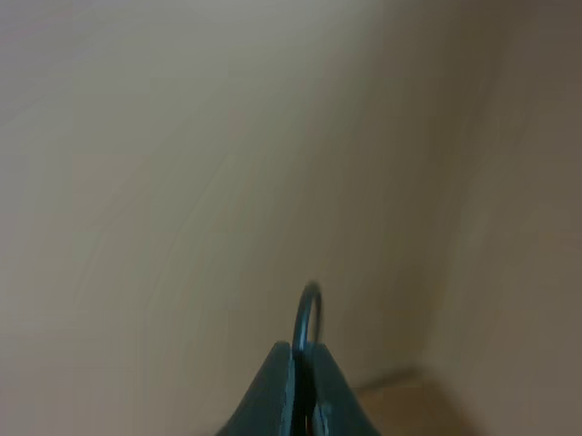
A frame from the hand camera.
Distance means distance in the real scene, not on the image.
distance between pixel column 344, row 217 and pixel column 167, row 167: 20.2 centimetres
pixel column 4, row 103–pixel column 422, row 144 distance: 39.4 centimetres
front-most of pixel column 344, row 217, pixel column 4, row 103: pixel column 4, row 103
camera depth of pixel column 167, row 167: 35.3 centimetres
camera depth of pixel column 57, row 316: 37.6 centimetres
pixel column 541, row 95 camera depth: 38.9 centimetres
